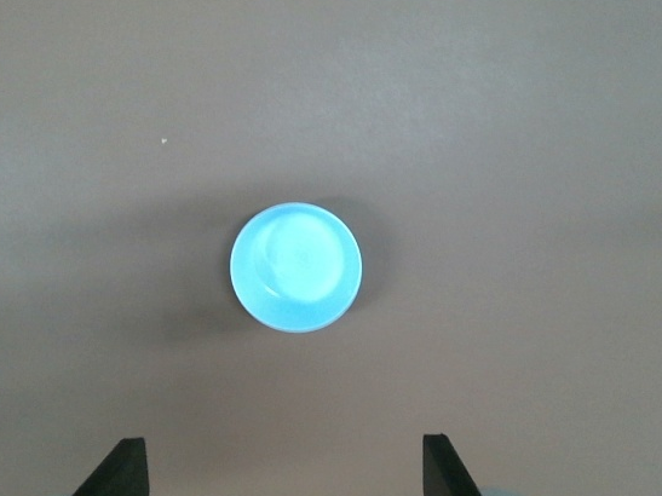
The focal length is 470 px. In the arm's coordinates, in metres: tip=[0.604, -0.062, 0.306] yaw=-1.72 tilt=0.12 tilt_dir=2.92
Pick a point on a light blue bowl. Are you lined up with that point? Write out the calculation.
Light blue bowl: pixel (295, 267)
Going straight down, the gripper lands at: (304, 261)
Offset right in the picture ≈ -0.009 m
Offset up in the picture ≈ -0.006 m
Picture right, in the arm's axes = (cos(yaw), sin(yaw)) = (cos(-1.72), sin(-1.72)) = (-0.149, -0.989)
Picture up, in the arm's axes = (-sin(yaw), cos(yaw)) = (0.989, -0.149)
Move = offset right * picture right + offset up * picture up = -0.009 * (-0.149, -0.989) + (-0.006) * (0.989, -0.149) = (-0.005, 0.010) m
Target = tip + move = (0.604, -0.062) + (-0.005, 0.010) = (0.599, -0.052) m
Length of the move = sqrt((-0.005)^2 + 0.010^2) = 0.011 m
Lined up (within 0.02 m)? 0.011 < 0.02, so yes
